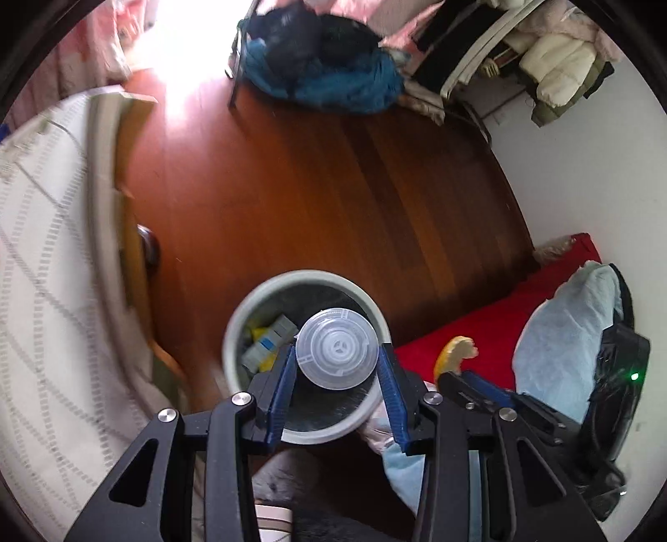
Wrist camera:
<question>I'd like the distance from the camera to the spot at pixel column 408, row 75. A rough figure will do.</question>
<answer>74 cm</answer>
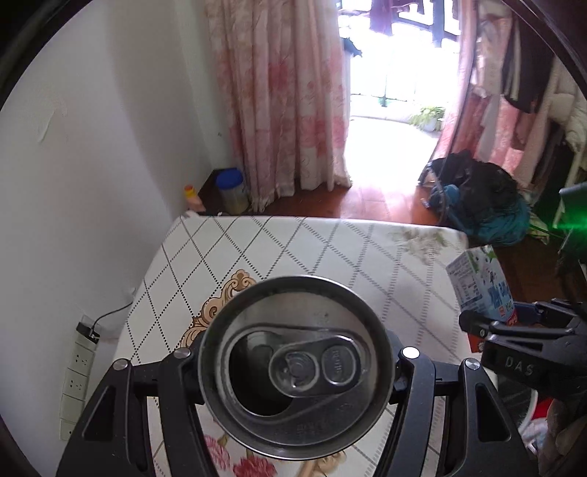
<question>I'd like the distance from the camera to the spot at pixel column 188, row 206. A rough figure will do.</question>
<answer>100 cm</answer>
